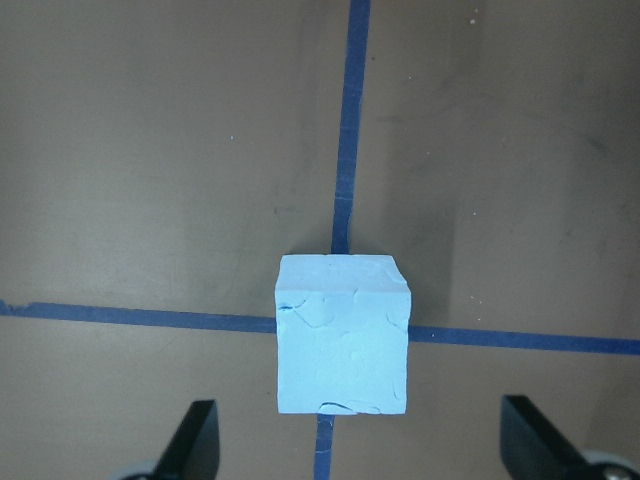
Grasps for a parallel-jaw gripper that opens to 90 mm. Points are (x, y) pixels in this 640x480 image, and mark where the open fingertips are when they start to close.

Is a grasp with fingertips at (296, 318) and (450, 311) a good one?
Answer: No

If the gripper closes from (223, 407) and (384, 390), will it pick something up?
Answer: No

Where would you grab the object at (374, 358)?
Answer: [[262, 325], [419, 326]]

